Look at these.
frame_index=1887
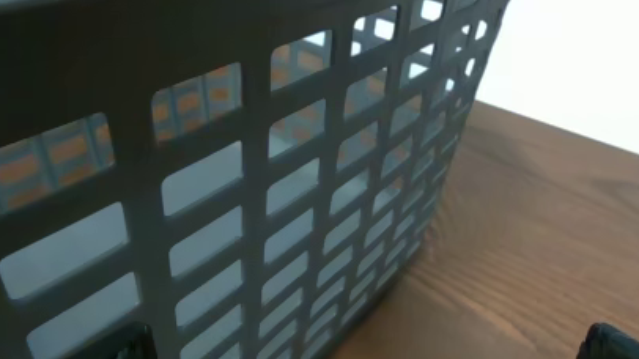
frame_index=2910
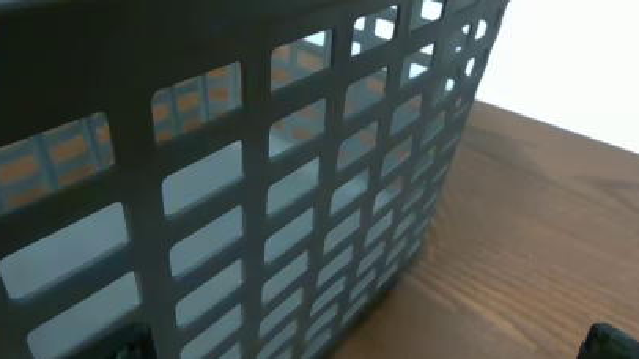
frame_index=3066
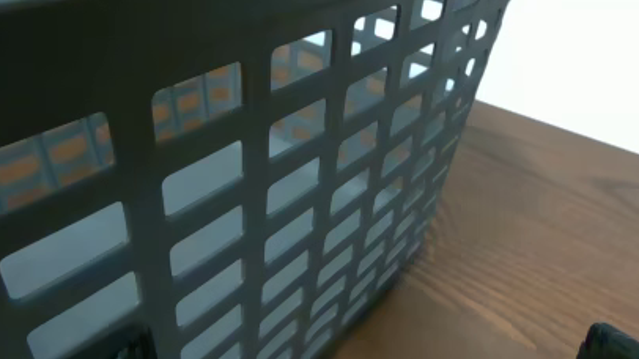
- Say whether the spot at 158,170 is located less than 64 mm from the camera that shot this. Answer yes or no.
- No
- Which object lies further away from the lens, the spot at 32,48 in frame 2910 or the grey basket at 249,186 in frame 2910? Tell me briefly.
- The grey basket at 249,186 in frame 2910 is the more distant one.
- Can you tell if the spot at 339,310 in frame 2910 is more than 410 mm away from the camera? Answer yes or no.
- No
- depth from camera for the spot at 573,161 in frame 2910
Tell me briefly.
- It's roughly 539 mm from the lens.
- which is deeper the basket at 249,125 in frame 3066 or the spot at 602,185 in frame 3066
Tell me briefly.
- The spot at 602,185 in frame 3066 is more distant.
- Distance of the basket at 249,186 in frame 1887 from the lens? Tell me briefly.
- It's 149 mm away.
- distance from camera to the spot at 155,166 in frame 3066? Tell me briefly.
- The spot at 155,166 in frame 3066 sits about 119 mm away.
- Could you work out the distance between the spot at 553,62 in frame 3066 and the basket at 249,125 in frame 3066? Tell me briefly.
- I get 546 mm.
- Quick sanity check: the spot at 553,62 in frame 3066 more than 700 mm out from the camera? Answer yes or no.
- No
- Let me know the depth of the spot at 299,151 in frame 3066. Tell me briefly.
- Roughly 164 mm.
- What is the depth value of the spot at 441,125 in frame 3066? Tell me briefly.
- Around 259 mm.
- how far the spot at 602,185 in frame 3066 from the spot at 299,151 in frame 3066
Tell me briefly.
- Looks like 453 mm.
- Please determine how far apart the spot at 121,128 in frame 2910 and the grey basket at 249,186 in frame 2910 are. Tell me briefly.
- 51 mm
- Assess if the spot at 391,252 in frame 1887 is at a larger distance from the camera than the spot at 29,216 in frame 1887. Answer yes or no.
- Yes
